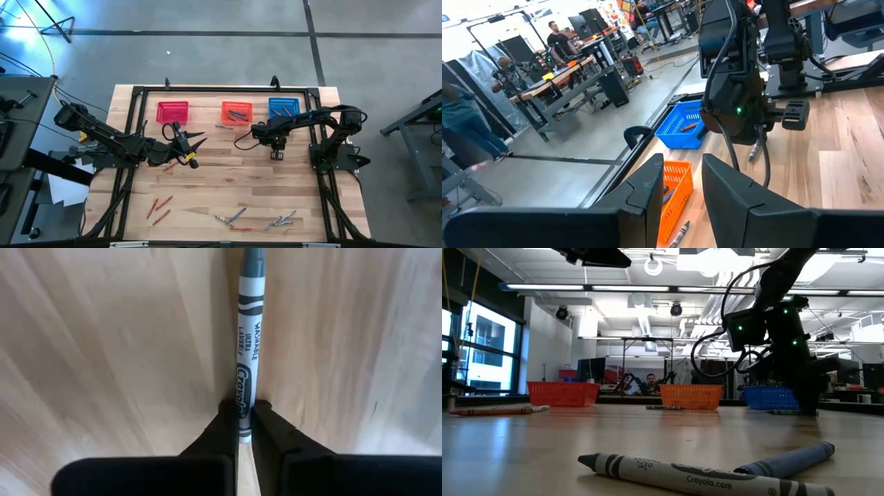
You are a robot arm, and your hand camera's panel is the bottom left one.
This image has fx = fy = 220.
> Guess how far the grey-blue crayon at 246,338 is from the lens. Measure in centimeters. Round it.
Approx. 7 cm.
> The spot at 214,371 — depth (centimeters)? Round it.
Approx. 8 cm.
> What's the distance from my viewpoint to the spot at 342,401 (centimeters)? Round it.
Approx. 10 cm.
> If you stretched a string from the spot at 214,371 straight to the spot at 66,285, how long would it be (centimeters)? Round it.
Approx. 5 cm.
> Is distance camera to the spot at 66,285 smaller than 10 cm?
Yes.
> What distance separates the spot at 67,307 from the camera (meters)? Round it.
Approx. 0.07 m.
